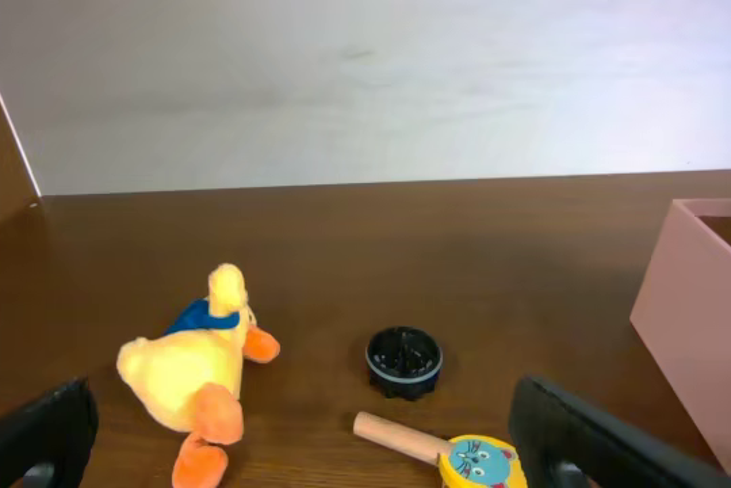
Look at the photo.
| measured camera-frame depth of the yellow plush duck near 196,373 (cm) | 26.8 |
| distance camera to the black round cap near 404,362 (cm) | 30.2 |
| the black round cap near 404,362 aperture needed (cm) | 5.1 |
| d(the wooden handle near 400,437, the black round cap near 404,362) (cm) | 5.4 |
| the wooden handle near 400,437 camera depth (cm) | 26.2 |
